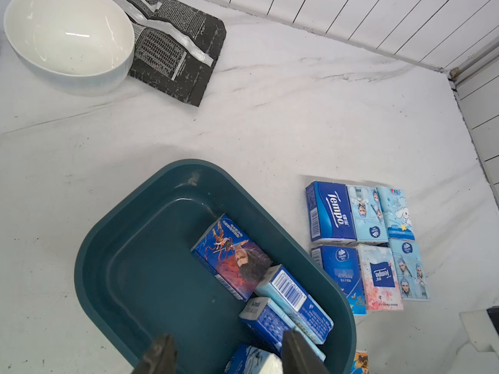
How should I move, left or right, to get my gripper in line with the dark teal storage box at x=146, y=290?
Left.
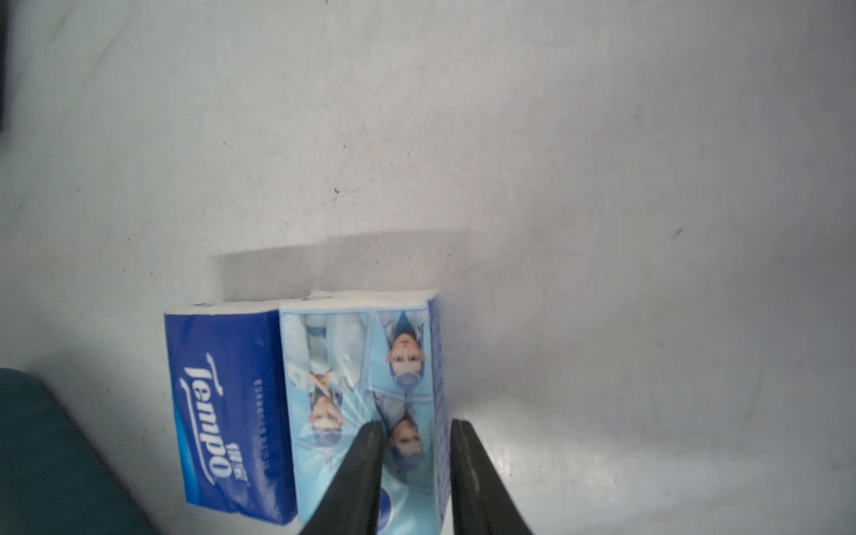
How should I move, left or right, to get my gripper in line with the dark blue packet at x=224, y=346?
Left.
